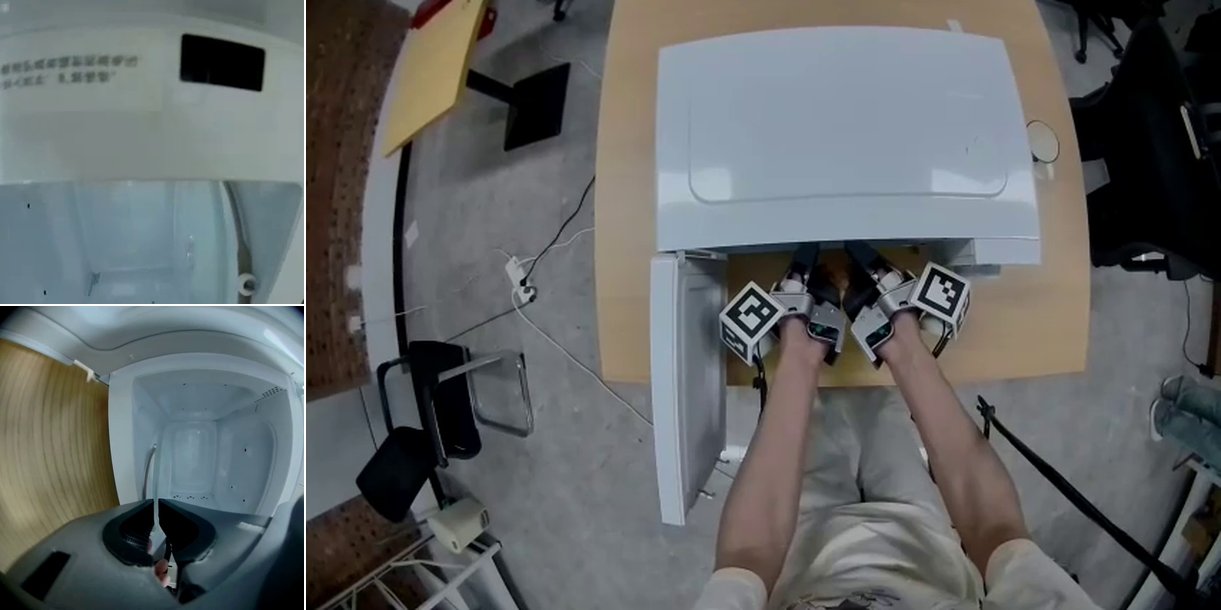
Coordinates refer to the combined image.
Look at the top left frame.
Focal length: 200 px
distance camera to the plate located at 152,229 (millimetres): 348
the spot at 150,271 depth (millimetres): 361
camera range to the spot at 165,200 (millimetres): 338
the spot at 163,288 vs the spot at 39,137 closest: spot at 39,137
the plate located at 152,229 / the spot at 97,267 distance (millimetres): 141
